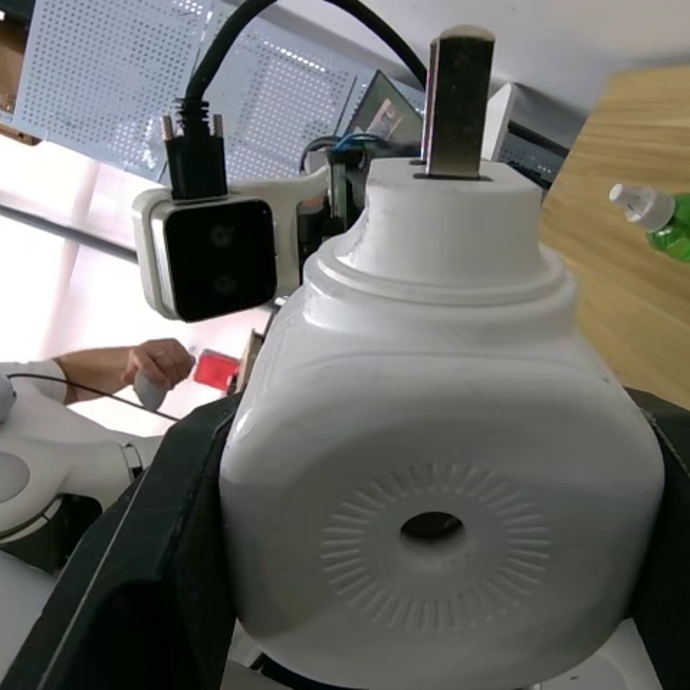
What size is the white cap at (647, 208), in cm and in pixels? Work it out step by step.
Physical size ≈ 4.7 cm
Edges: (611, 190), (670, 219)
Size in pixels = sqrt((670 - 611)^2 + (219 - 190)^2) = 66 px
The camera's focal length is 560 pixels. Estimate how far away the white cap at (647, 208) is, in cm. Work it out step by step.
Depth = focal length * physical size / size in pixels = 560 * 4.7 / 66 = 39.9 cm
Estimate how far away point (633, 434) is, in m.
0.07
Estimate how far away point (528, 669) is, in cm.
7.9
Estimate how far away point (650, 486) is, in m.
0.07
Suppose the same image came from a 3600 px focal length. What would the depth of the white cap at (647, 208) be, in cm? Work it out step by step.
Depth = focal length * physical size / size in pixels = 3600 * 4.7 / 66 = 256.4 cm
